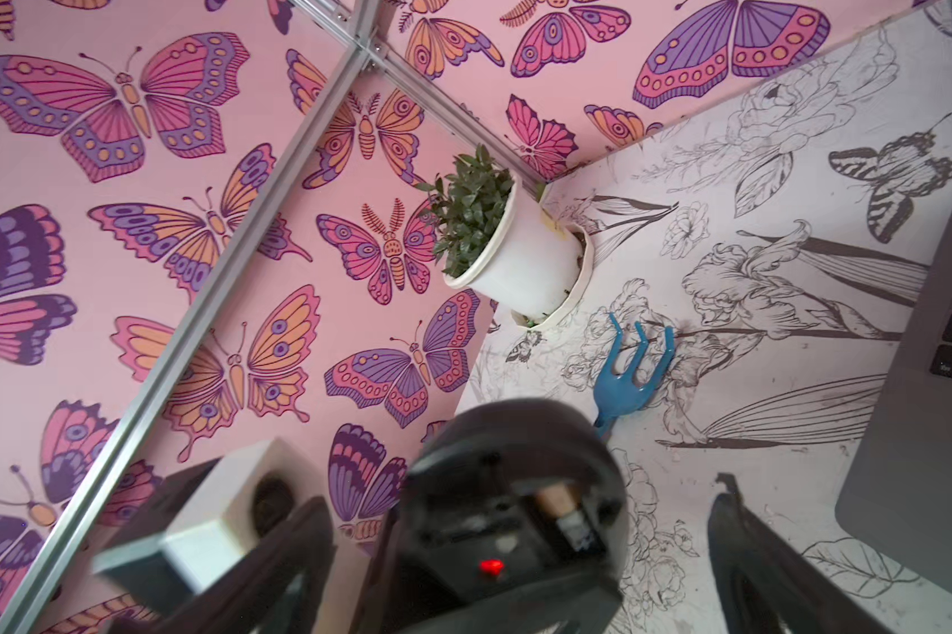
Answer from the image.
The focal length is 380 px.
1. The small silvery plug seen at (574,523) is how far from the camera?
9.7 centimeters
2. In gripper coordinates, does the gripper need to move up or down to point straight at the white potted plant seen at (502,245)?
Down
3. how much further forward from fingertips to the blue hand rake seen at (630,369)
25.0 centimeters
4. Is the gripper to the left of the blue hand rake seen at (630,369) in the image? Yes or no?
Yes
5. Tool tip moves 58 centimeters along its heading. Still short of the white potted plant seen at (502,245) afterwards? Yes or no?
No
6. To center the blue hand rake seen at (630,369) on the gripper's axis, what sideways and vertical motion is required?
11.1 centimeters right and 13.7 centimeters down
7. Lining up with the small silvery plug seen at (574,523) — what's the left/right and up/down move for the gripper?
1.4 centimeters right and 0.3 centimeters down
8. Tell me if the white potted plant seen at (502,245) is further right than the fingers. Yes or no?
No
